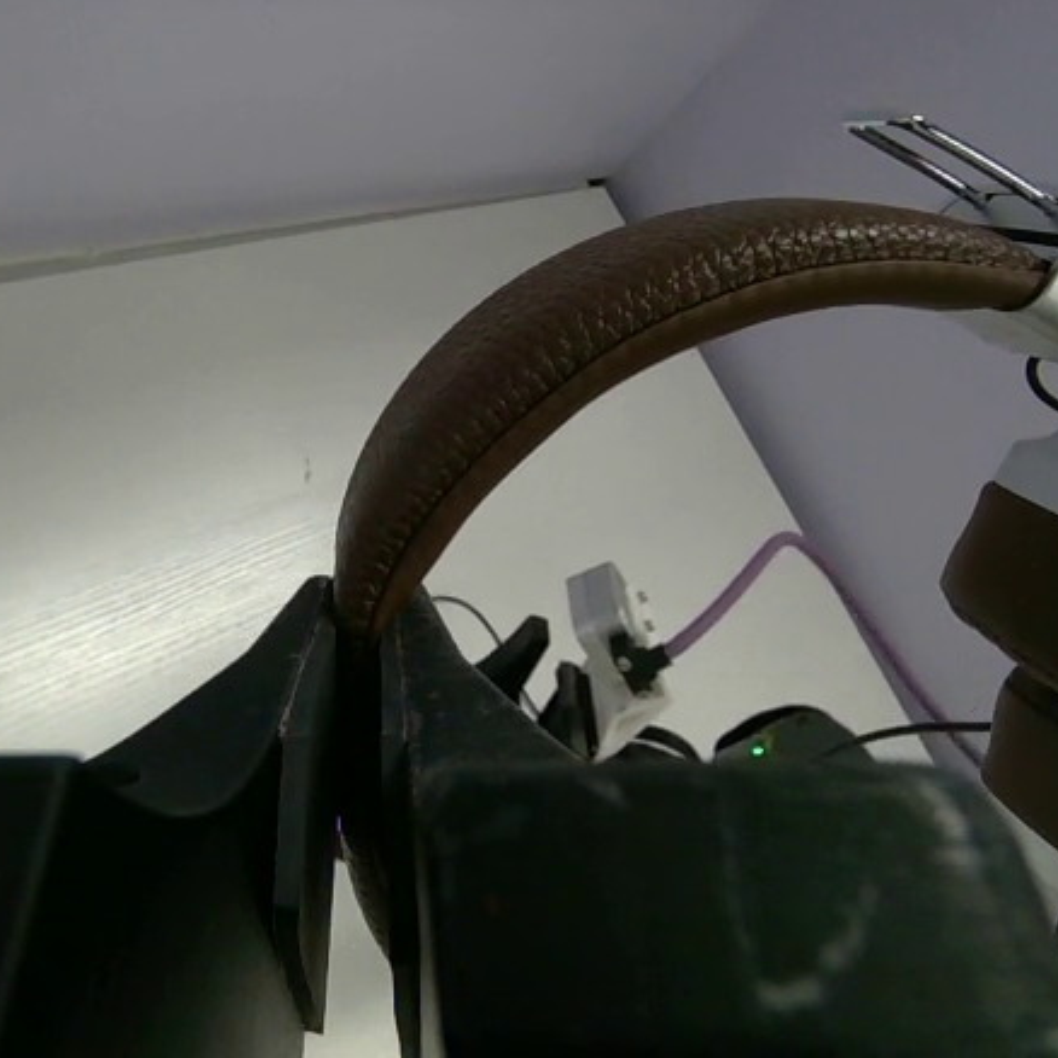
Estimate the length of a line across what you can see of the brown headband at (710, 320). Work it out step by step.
True span ≈ 8.1 cm
Opposite edges: (341, 509), (922, 213)
Apparent span = √((922 - 341)² + (509 - 213)²) = 652 px
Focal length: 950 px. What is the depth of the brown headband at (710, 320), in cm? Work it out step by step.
Depth = focal length × true span / apparent span = 950 × 8.1 / 652 = 11.8 cm
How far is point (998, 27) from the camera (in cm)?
66.3
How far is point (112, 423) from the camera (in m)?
0.624
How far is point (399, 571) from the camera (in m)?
0.117
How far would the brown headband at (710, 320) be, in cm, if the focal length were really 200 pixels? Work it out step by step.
Depth = focal length × true span / apparent span = 200 × 8.1 / 652 = 2.5 cm
